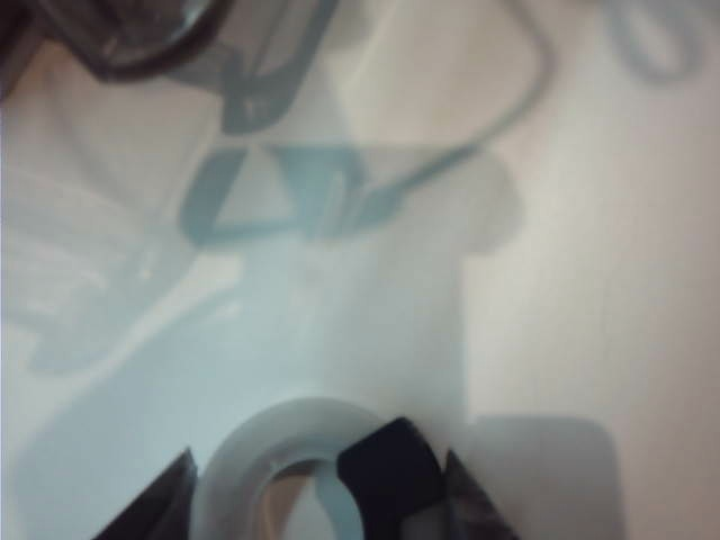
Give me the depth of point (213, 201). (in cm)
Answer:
I'd say 12.9 cm.
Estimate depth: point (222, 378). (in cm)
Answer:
11.9 cm.
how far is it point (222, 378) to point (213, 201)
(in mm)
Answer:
roughly 44 mm
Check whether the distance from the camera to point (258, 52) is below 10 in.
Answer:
yep
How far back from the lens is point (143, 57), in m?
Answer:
The depth is 0.077 m.
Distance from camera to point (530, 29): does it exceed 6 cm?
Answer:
yep
